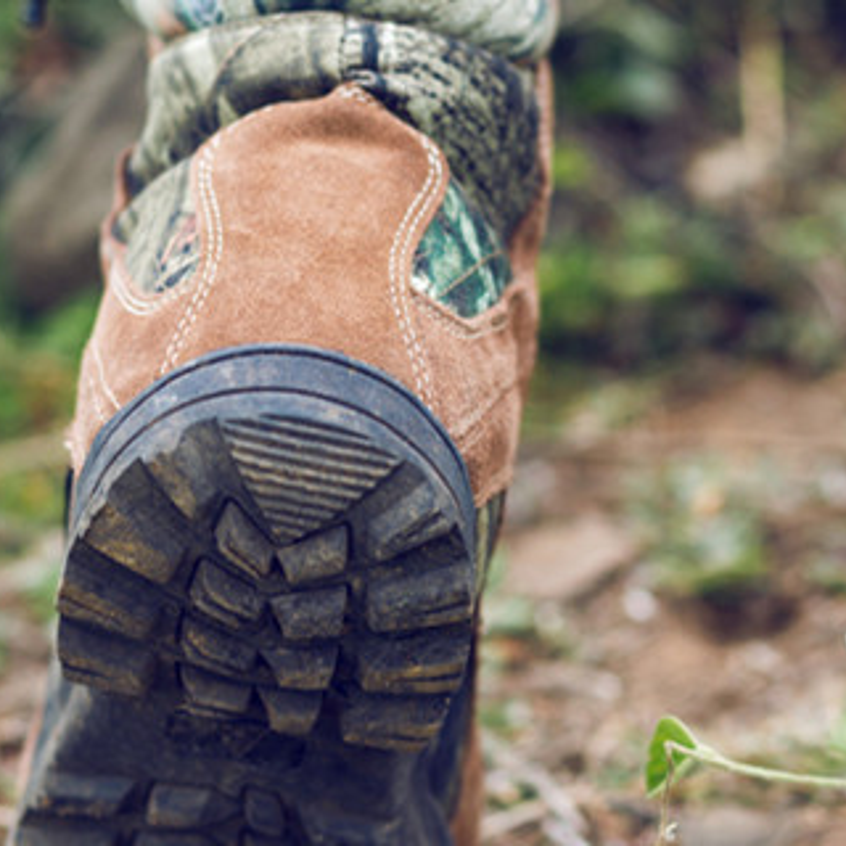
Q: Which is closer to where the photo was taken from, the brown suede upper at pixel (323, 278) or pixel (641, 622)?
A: The brown suede upper at pixel (323, 278)
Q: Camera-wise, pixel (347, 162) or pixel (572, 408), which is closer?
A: Pixel (347, 162)
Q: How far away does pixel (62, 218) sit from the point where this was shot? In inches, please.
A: 39.0 in
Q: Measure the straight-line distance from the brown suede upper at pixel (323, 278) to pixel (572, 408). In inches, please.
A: 18.4 in
